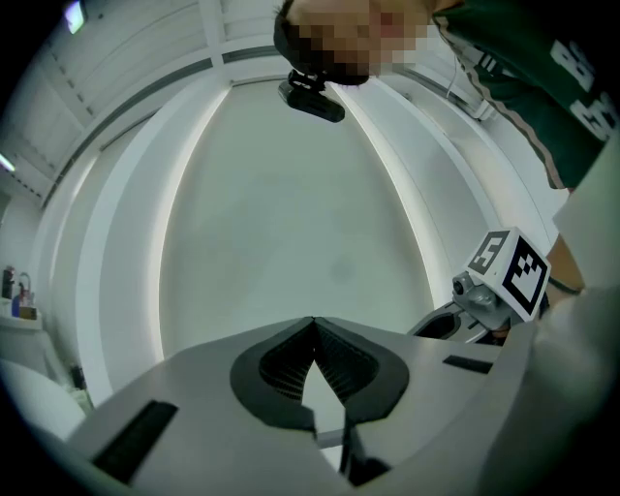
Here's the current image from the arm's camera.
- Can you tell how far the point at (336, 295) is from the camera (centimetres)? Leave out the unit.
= 32.3
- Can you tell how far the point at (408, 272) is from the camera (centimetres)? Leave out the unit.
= 33.3
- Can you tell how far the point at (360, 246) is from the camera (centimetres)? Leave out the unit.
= 35.0
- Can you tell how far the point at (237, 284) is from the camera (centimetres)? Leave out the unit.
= 32.3
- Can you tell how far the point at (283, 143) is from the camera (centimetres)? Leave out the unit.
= 45.1
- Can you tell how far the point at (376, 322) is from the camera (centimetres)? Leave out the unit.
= 30.6
